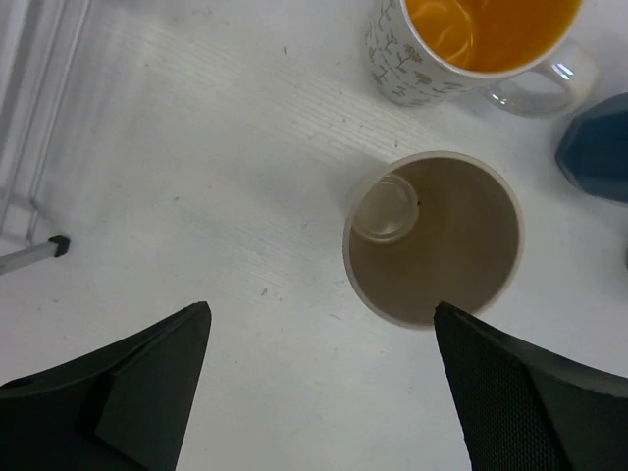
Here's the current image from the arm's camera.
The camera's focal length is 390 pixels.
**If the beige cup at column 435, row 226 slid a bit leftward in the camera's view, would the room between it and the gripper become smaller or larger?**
smaller

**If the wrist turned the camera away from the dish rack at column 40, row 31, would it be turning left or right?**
right

